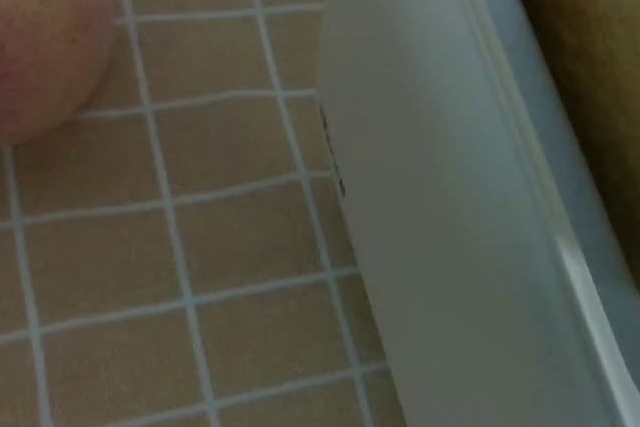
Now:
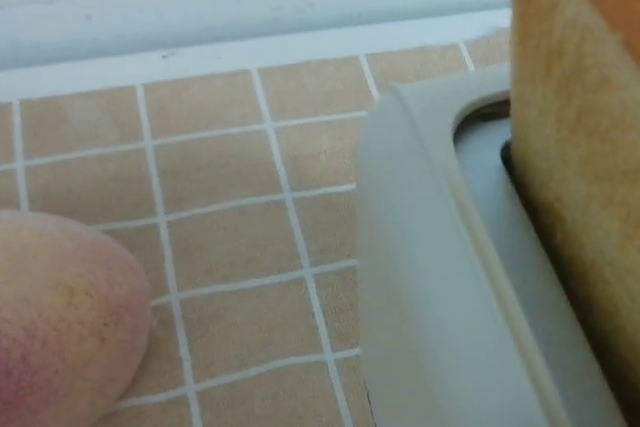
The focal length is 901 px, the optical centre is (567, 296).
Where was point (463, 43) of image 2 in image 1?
out of view
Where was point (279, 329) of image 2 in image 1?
[233, 64]
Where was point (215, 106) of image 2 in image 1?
out of view
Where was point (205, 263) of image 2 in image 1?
out of view
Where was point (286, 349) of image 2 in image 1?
[239, 83]
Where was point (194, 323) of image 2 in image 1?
[149, 47]
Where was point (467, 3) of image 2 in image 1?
out of view
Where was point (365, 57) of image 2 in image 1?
out of view
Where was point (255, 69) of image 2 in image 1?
out of view
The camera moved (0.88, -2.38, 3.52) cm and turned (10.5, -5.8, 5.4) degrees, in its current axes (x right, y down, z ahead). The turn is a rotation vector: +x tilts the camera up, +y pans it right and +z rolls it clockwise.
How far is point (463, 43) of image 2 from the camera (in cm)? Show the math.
In image 1: out of view, so can't triangulate
Depth by eye ≈ 41.9 cm
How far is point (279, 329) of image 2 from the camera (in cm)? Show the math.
In image 1: (233, 64)
Lens distortion: small
Without the rotation = (233, 64) rotated by (-10.5, 5.8, -5.4) degrees = (329, 264)
Parallax in y = 264 − 329 = -65 px
Pixels from centre = 264 − 296 = -32 px
Depth = (focal length × move down − pixels from centre × move ahead) / parallax = (901 × (-2.38) − (-32) × 3.52) / (-65) = (-2144.38 − (-112.64)) / (-65) = -2031.74 / (-65) = 31.3 cm
